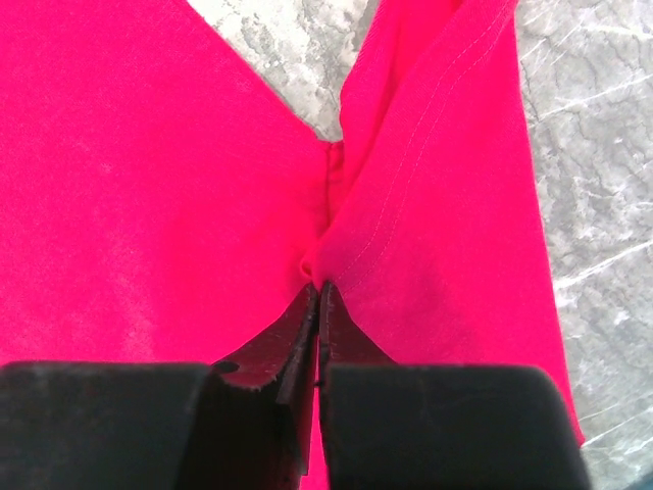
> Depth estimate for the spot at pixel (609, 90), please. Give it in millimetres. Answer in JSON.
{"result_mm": 149}
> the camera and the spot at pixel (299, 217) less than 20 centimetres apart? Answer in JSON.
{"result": true}
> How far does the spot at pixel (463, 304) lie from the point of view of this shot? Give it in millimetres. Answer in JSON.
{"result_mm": 167}
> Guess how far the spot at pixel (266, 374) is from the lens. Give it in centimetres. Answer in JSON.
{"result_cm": 7.0}
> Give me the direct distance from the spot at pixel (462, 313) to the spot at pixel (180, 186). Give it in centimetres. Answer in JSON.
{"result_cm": 12.1}
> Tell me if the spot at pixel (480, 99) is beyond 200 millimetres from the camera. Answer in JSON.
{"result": false}
